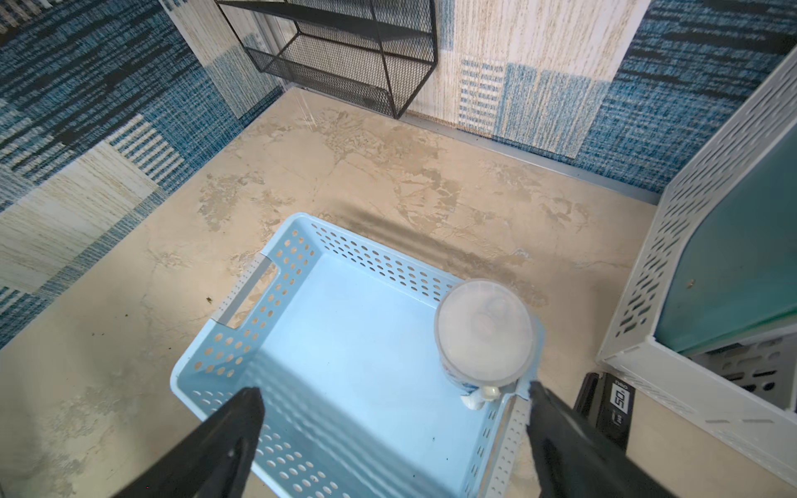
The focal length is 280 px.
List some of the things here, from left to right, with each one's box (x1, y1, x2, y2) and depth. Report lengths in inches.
- light blue plastic basket: [171, 213, 541, 498]; 14.1 in
- white lidded container: [435, 279, 541, 409]; 7.2 in
- black box: [587, 373, 635, 451]; 9.4 in

